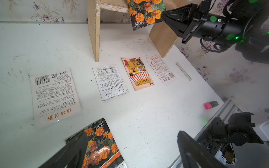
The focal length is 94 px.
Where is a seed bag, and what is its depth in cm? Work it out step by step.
Location: (145, 13)
Endpoints: (130, 15), (165, 6)
Size in the image = sqrt((165 - 130)^2 + (15 - 6)^2) = 36 px
Real size: about 10.4 cm
Distance from the camera = focal length * real size / size in the image = 94 * 10.4 / 36 = 27.2 cm
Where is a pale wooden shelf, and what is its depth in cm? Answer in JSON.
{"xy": [94, 36], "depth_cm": 32.6}
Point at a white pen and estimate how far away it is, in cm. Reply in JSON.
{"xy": [183, 71], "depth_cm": 57.2}
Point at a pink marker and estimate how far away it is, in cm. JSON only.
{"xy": [210, 104], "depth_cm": 48.8}
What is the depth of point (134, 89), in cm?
40.7
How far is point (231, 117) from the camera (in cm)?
34.6
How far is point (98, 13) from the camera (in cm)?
25.2
